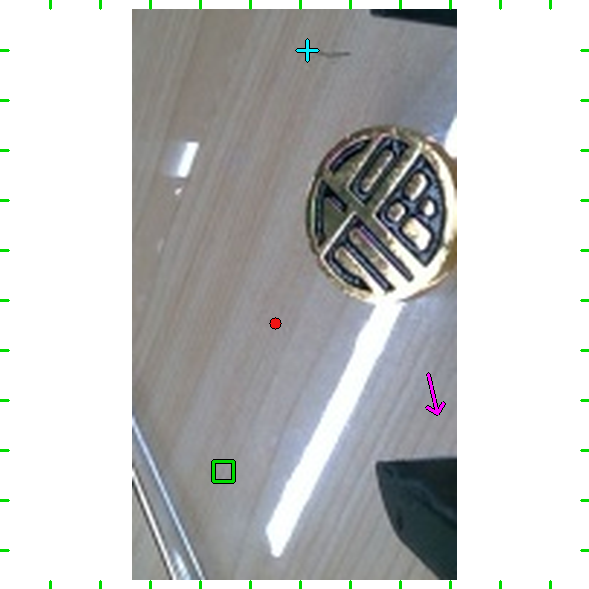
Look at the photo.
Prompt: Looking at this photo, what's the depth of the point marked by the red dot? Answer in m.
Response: 0.171 m.

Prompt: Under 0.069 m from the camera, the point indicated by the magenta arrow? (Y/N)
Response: N.

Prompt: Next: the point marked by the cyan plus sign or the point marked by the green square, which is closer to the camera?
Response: The point marked by the cyan plus sign.

